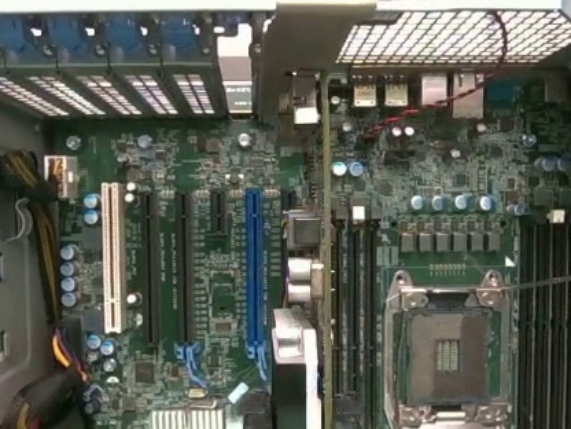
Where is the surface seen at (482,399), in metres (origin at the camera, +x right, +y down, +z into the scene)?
(0.119, 0.112, 0.323)

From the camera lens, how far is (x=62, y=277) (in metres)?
0.310

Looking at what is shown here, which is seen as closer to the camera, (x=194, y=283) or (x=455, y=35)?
(x=455, y=35)

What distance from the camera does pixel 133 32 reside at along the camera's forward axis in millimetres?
199

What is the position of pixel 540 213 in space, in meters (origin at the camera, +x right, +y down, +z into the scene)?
(0.149, 0.000, 0.321)

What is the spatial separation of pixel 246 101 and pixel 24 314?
0.163 m

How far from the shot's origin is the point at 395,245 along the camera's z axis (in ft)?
1.063

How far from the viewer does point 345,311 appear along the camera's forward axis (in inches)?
12.58

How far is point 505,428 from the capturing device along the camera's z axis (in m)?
0.324

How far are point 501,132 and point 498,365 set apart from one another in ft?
0.459

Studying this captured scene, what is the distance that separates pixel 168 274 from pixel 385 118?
157 millimetres

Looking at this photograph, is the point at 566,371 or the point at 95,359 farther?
the point at 566,371

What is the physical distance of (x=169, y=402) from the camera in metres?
0.314

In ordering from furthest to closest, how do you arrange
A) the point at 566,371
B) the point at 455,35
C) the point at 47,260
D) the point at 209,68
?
the point at 566,371 > the point at 47,260 > the point at 455,35 > the point at 209,68

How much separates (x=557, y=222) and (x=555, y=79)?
79mm

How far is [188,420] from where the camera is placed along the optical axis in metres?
0.311

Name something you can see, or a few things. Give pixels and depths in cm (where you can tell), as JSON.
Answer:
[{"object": "gpu", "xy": [298, 363]}, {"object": "bare CPU socket", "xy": [444, 349], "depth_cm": 32.3}]

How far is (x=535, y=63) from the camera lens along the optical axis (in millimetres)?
287
